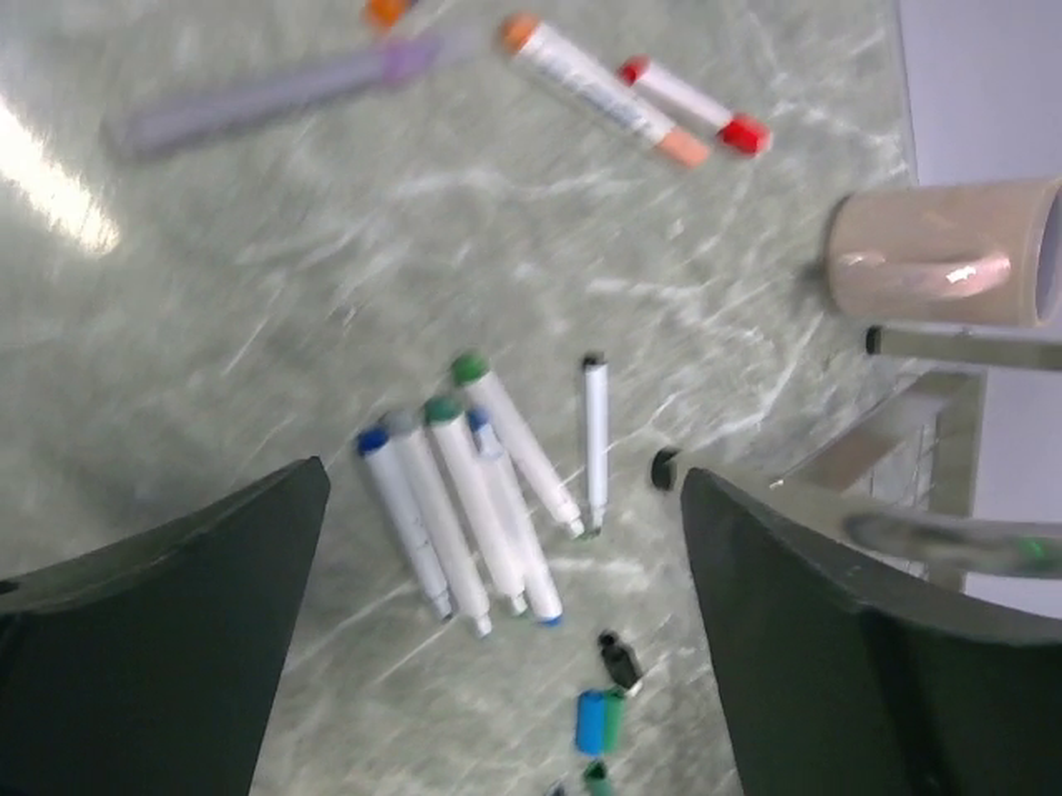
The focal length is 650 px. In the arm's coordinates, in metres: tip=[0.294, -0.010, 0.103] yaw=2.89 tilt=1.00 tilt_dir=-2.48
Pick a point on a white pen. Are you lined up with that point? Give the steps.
White pen: pixel (374, 446)
Spot straight below the gripper: (322, 423)
Offset right in the picture ~ 0.018 m
Offset up in the picture ~ -0.010 m
Picture right, in the arm's axes = (cos(yaw), sin(yaw)) = (cos(2.89), sin(2.89)) = (-0.969, 0.249)
Picture up, in the arm's axes = (-sin(yaw), cos(yaw)) = (-0.249, -0.969)
Move = offset right * picture right + offset up * picture up = 0.018 * (-0.969, 0.249) + (-0.010) * (-0.249, -0.969) = (-0.015, 0.014) m
Target = tip + move = (0.294, -0.010) + (-0.015, 0.014) = (0.279, 0.004) m
Distance to move = sqrt((-0.015)**2 + 0.014**2) = 0.021 m
Lined up (within 0.02 m)? 0.021 >= 0.02, so no
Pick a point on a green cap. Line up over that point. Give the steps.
Green cap: pixel (470, 365)
Spot straight below the gripper: (322, 423)
Offset right in the picture ~ 0.054 m
Offset up in the picture ~ 0.017 m
Picture right, in the arm's axes = (cos(yaw), sin(yaw)) = (cos(2.89), sin(2.89)) = (-0.969, 0.249)
Picture up, in the arm's axes = (-sin(yaw), cos(yaw)) = (-0.249, -0.969)
Move = offset right * picture right + offset up * picture up = 0.054 * (-0.969, 0.249) + 0.017 * (-0.249, -0.969) = (-0.057, -0.003) m
Target = tip + move = (0.294, -0.010) + (-0.057, -0.003) = (0.237, -0.013) m
Distance to move = sqrt((-0.057)**2 + (-0.003)**2) = 0.057 m
Lined up before moving (within 0.02 m)? 0.057 >= 0.02, so no
